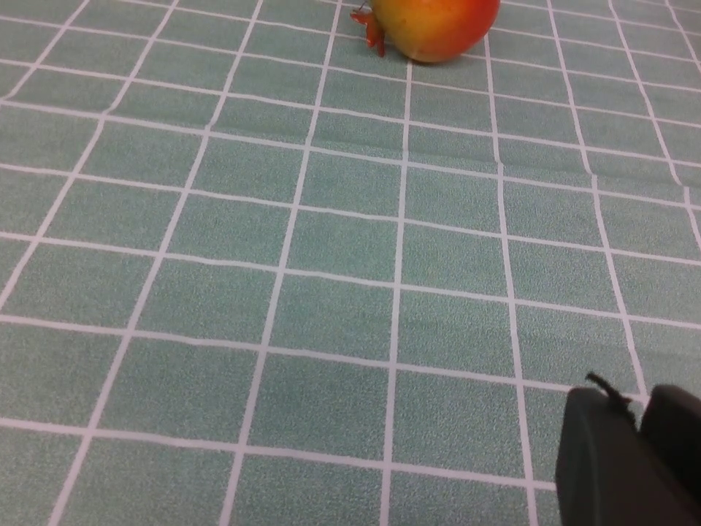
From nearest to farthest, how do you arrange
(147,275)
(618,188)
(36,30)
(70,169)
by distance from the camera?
(147,275)
(70,169)
(618,188)
(36,30)

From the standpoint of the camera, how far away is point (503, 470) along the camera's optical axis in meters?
0.223

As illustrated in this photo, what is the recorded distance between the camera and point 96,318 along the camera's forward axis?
9.71 inches

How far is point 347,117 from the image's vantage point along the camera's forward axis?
0.354m

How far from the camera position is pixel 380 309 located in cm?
26.5

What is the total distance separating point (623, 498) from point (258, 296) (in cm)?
19.4

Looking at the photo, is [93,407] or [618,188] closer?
[93,407]

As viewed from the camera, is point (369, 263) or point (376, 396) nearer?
point (376, 396)

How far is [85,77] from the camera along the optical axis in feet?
1.146

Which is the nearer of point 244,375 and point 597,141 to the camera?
point 244,375

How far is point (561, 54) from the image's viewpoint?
43.2 cm

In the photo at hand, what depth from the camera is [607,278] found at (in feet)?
0.961

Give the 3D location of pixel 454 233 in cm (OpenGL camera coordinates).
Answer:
(4.8, 1.4, -30.1)

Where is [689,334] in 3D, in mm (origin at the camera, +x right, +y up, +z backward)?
(144, -30, -276)

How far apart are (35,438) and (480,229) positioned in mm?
199

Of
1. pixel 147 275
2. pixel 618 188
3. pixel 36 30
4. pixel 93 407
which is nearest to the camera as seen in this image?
pixel 93 407

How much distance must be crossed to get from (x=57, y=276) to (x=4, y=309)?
2.2cm

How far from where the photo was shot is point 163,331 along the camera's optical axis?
246 millimetres

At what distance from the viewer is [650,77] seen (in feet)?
1.399

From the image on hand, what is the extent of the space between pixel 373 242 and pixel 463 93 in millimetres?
140

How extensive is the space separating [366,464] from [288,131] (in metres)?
0.184

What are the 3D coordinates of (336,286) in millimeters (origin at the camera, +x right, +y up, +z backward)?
(-6, -10, -270)
